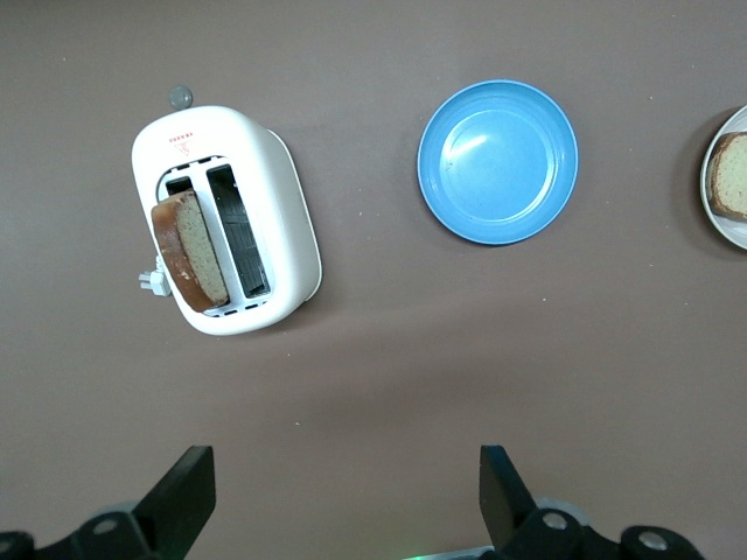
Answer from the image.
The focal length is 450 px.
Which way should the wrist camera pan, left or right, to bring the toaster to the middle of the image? left
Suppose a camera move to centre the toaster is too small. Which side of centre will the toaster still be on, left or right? left
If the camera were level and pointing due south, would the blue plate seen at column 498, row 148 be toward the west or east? west
